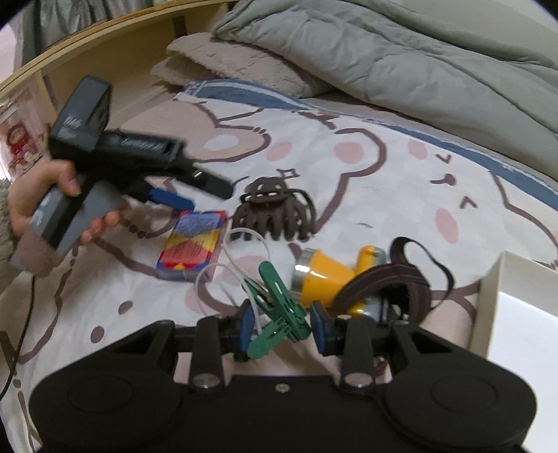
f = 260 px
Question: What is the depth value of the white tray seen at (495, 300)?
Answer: ~14.6cm

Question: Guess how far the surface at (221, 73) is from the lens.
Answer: ~49.8cm

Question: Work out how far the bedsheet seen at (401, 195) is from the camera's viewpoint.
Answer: ~28.5cm

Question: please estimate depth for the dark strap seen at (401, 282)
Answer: ~15.2cm

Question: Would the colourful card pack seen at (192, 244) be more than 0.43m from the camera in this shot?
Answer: nope

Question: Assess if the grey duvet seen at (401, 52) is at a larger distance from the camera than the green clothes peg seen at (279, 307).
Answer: yep

